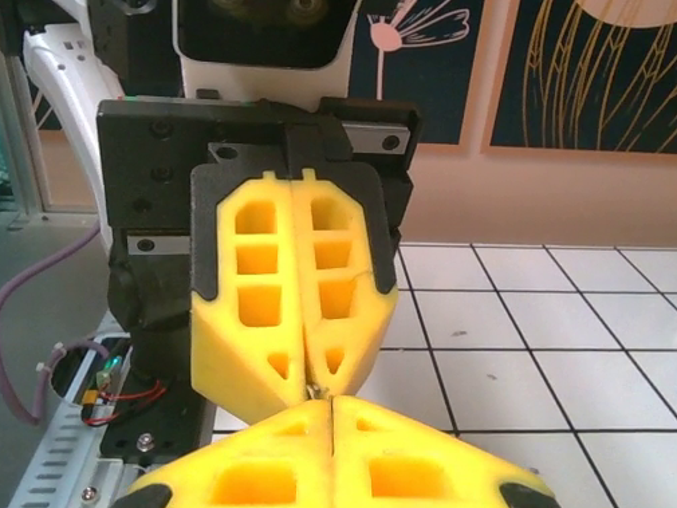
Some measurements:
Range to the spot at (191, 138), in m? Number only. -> 0.148
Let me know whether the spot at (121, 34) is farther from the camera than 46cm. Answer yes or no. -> No
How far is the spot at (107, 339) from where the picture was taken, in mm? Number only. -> 506
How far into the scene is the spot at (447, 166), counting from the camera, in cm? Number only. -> 73.0
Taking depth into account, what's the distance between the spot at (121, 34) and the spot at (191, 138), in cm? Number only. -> 13.1
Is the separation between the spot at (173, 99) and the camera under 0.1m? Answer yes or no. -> No
